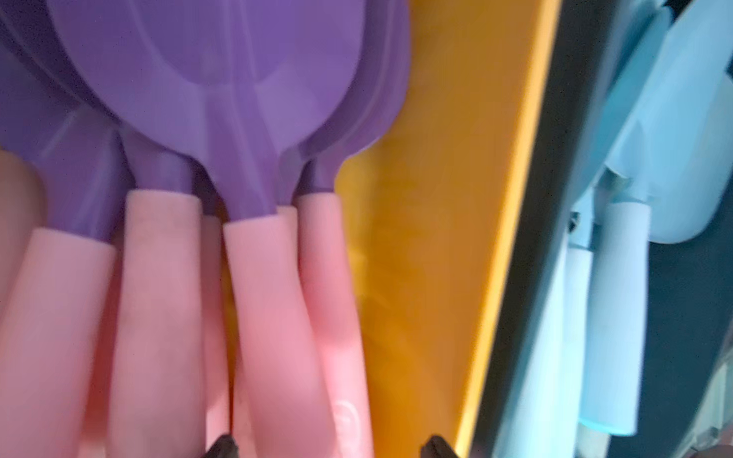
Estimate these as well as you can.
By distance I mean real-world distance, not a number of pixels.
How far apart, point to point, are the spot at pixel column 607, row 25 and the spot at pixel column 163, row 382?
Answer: approx 14.7 centimetres
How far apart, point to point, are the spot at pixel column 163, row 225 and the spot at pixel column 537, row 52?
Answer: approx 9.9 centimetres
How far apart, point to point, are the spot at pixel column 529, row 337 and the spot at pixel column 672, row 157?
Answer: approx 12.8 centimetres
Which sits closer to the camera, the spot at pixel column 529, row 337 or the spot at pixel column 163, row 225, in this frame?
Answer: Closer: the spot at pixel column 163, row 225
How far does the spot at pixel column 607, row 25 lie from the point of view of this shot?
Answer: Roughly 10.6 centimetres.
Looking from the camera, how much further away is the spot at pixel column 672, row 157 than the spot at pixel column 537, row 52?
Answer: Approximately 8.8 centimetres.
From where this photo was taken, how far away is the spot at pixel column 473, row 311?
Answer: Somewhere near 10.5 centimetres.
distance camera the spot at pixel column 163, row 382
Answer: Close to 7.0 centimetres.
